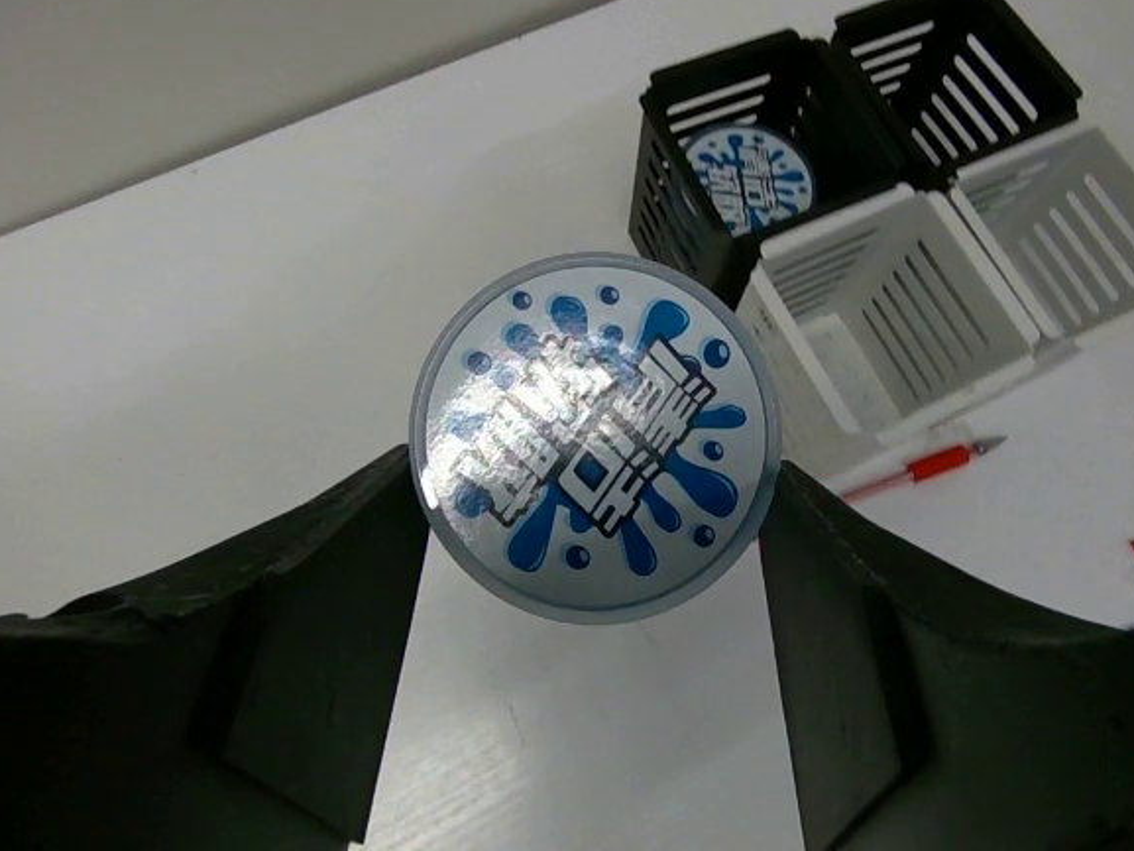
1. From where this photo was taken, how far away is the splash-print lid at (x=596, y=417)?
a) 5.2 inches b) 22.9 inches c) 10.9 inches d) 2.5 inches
a) 5.2 inches
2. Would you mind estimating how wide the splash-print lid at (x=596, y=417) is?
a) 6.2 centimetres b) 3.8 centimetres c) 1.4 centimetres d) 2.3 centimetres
a) 6.2 centimetres
